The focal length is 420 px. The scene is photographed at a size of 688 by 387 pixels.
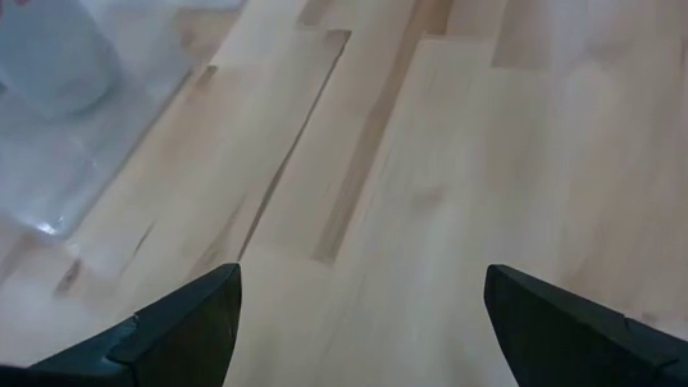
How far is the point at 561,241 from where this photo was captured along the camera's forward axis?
173 millimetres

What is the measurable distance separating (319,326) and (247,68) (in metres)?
0.173

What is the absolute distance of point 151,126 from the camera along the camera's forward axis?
9.87 inches

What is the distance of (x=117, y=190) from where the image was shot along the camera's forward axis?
0.226m

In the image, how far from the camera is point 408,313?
16.6cm

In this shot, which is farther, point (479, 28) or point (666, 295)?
point (479, 28)

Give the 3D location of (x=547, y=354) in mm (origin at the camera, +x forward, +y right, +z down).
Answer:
(81, 40, 32)

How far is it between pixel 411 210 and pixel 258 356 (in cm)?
9.2

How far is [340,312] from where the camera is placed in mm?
170

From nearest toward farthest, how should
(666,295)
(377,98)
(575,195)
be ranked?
(666,295)
(575,195)
(377,98)

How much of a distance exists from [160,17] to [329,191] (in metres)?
0.219

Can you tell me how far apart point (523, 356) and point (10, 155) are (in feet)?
1.016

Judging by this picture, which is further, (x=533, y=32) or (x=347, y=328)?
(x=533, y=32)

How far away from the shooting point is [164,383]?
0.064 metres

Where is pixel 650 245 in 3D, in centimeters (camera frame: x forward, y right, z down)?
(16.6, 12.1, 2.1)

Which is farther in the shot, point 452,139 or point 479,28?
point 479,28

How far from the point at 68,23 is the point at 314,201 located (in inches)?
7.58

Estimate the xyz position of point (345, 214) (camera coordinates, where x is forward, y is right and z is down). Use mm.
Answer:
(196, 0, 10)

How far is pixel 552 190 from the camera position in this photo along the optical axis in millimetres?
186

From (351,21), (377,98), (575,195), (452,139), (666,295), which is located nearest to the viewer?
(666,295)

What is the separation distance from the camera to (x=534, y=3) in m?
0.256

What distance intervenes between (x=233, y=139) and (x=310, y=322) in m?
0.116

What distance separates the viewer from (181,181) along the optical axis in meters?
0.222
